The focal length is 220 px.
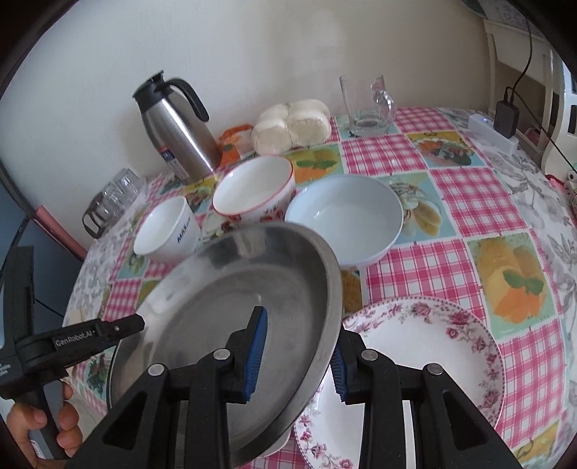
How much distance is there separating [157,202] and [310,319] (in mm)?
528

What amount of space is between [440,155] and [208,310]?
0.388 metres

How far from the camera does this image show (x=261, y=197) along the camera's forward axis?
1.078ft

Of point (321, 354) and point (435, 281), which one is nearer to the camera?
point (321, 354)

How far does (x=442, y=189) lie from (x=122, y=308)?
56.2cm

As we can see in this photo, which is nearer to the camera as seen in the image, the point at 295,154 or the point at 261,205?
the point at 261,205

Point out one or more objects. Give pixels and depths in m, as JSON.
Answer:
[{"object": "steel plate", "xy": [234, 318], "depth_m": 0.178}, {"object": "floral plate", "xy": [432, 354], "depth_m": 0.150}, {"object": "worktop", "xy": [468, 202], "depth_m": 0.215}]

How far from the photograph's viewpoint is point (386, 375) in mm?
63

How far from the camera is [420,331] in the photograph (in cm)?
16.3

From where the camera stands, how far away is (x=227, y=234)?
20.7 cm

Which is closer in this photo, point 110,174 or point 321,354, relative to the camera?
point 321,354

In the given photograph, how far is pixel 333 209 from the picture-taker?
241 millimetres

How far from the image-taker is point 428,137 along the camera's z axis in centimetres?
30.4

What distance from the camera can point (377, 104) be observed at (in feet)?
0.960

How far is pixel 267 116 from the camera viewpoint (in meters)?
0.369

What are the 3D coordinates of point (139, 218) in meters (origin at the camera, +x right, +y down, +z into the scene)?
(-0.400, -0.093, 0.475)

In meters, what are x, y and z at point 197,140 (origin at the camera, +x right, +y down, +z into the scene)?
(-0.206, -0.248, 0.405)

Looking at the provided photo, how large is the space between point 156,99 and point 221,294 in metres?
0.420
